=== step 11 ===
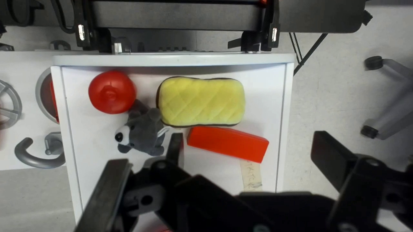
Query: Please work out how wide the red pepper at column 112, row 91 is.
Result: around 0.040 meters
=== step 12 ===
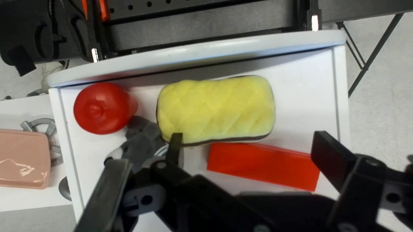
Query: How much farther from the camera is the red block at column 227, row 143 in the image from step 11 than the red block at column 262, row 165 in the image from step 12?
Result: 0.072 meters
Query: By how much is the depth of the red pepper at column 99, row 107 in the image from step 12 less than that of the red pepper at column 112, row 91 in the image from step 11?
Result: 0.039 meters
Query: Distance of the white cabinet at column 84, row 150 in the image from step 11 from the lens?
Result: around 0.260 meters
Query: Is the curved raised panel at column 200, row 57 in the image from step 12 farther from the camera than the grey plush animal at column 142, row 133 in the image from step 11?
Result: no
